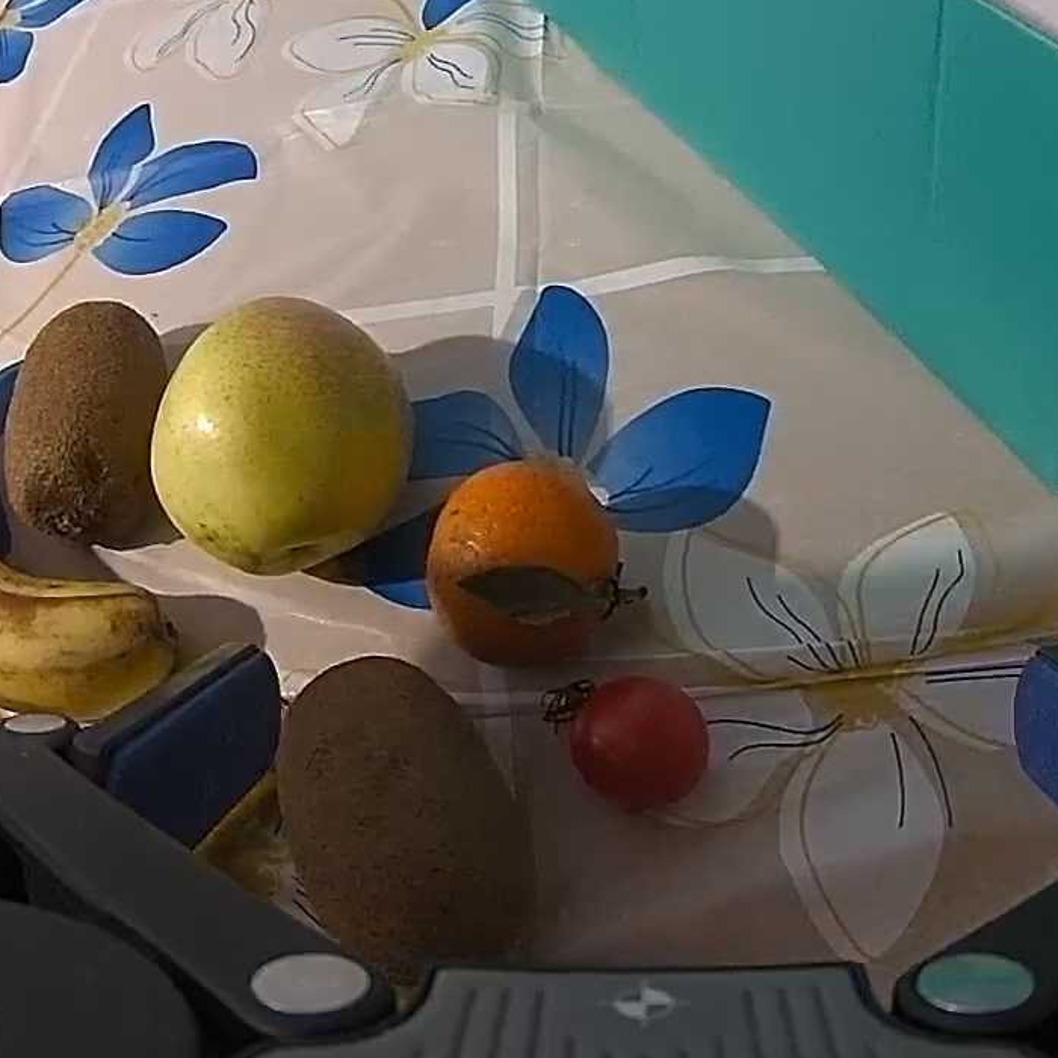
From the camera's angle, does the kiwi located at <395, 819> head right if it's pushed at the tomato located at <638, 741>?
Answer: yes
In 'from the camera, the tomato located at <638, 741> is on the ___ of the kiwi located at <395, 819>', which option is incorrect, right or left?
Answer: left
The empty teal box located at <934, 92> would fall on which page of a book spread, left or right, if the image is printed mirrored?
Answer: left
